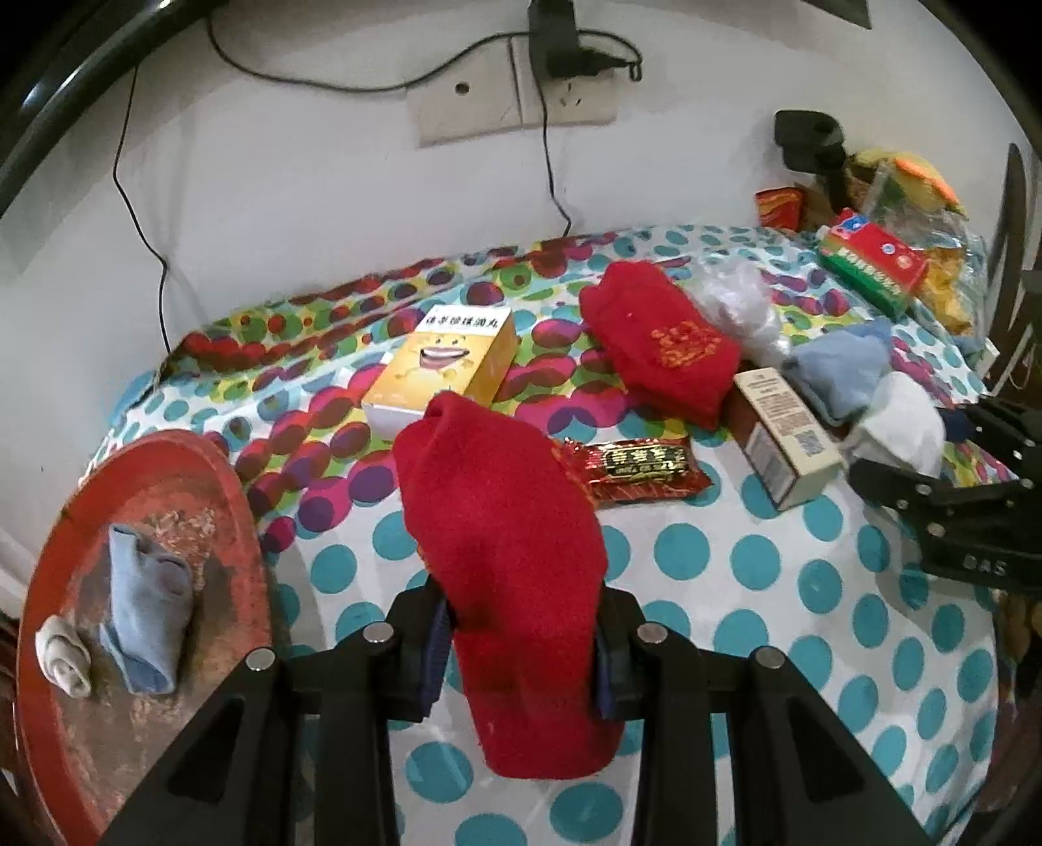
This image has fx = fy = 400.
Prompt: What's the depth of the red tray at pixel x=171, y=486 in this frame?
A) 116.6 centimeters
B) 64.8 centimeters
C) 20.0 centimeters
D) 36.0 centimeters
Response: C) 20.0 centimeters

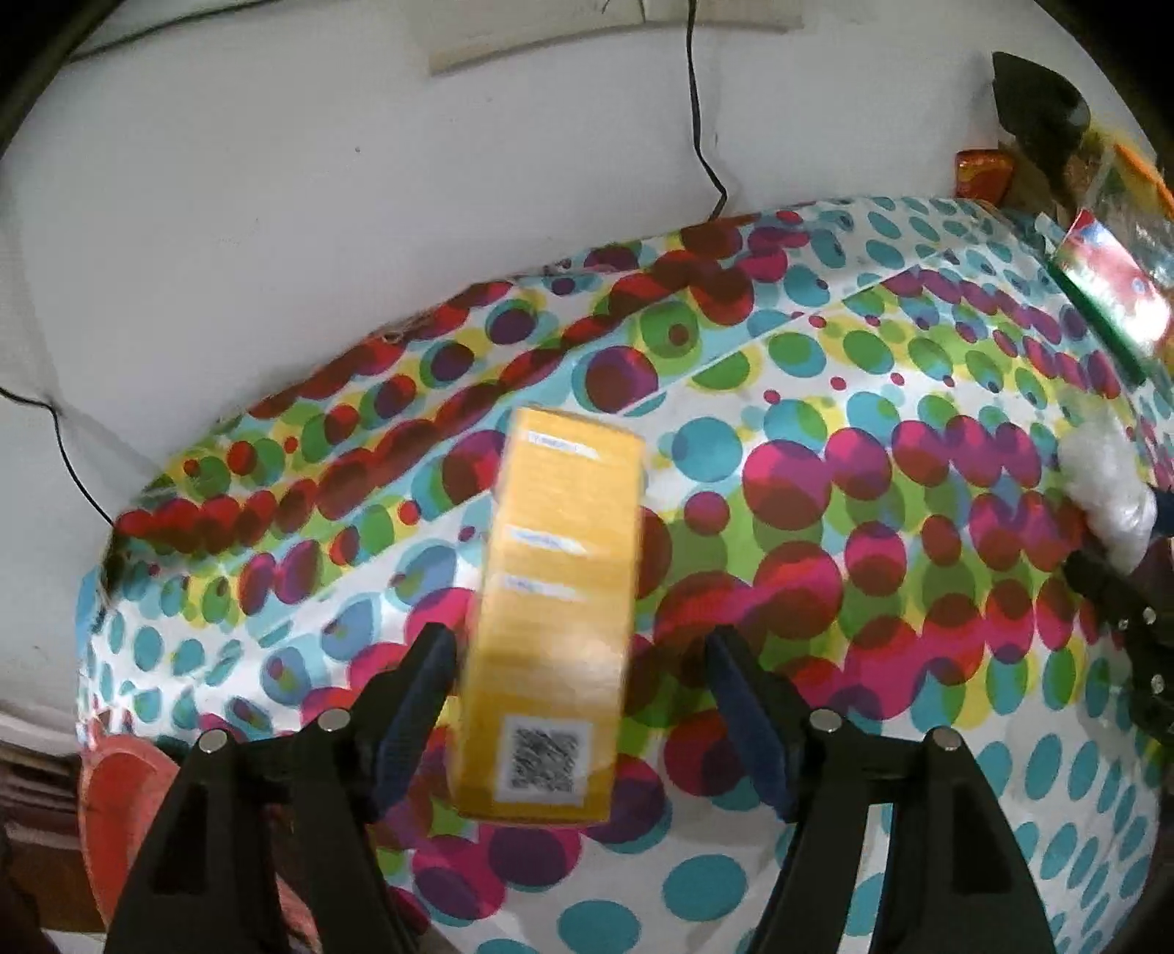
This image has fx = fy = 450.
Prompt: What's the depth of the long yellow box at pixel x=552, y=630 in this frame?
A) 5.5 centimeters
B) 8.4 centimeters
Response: B) 8.4 centimeters

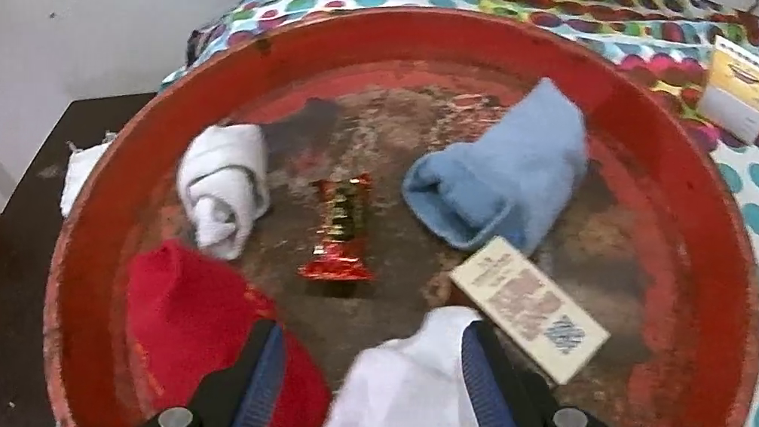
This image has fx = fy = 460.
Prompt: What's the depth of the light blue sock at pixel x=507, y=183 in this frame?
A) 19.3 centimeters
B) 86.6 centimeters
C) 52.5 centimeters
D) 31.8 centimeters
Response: A) 19.3 centimeters

